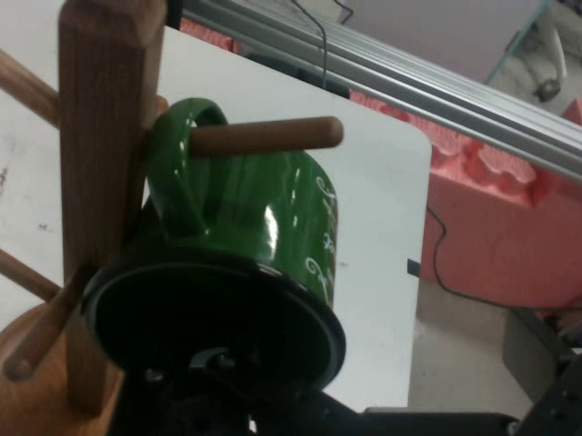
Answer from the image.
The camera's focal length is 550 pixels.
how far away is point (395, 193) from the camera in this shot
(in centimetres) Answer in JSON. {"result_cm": 58.3}
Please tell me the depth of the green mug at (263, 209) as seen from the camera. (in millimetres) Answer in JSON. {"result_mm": 176}
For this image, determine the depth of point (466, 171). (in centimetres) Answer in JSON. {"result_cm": 100.8}
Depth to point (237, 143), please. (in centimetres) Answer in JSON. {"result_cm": 16.2}
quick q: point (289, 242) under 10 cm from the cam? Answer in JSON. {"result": false}
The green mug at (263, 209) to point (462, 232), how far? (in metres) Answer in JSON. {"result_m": 0.974}
